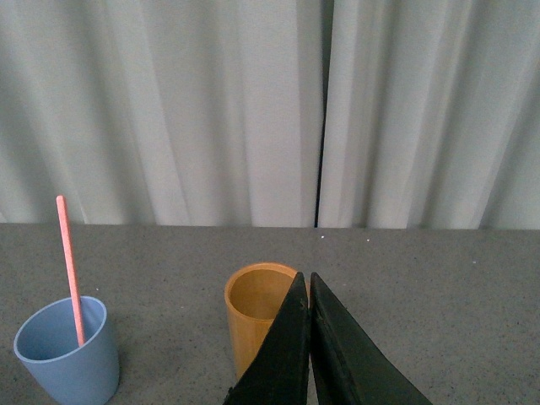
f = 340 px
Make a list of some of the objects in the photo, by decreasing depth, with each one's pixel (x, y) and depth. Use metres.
- white curtain: [328, 113], 0.527 m
- orange cup: [254, 295], 0.351 m
- light blue cup: [46, 344], 0.331 m
- pink straw: [61, 200], 0.326 m

